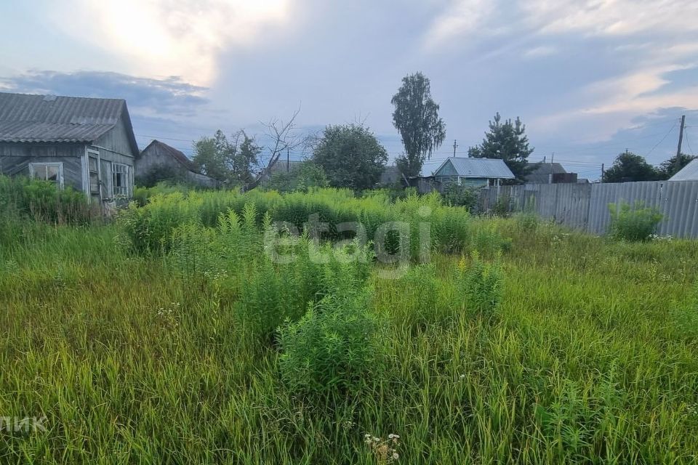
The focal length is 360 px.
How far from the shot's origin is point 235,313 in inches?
97.4

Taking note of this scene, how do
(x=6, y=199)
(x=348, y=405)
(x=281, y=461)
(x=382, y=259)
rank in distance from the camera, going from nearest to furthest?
(x=281, y=461)
(x=348, y=405)
(x=382, y=259)
(x=6, y=199)

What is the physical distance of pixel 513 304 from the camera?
278cm

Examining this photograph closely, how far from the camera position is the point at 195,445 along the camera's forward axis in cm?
150

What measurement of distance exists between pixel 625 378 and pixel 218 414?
2.08m

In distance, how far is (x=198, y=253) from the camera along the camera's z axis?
3410 mm

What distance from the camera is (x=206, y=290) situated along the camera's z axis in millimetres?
3109

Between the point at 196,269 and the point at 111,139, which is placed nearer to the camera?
the point at 196,269

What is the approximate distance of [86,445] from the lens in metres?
1.54

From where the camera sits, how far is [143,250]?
452 centimetres

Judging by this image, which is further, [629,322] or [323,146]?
[323,146]

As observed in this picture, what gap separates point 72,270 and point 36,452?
2654mm

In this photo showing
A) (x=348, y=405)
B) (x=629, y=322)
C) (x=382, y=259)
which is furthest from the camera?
(x=382, y=259)

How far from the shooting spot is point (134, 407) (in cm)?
172

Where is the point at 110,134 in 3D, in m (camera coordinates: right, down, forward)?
(-9.31, -3.81, 13.90)

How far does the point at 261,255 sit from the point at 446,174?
91.3 ft

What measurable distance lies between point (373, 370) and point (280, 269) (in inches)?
48.5

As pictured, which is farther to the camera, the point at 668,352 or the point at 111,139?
the point at 111,139

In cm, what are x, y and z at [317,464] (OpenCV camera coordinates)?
(-13, 96, 147)

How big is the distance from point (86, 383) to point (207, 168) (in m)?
28.4

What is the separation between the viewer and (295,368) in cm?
165

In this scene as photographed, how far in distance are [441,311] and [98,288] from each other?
3.00 metres

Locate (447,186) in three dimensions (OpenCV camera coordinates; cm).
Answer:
(502, -235, 1817)
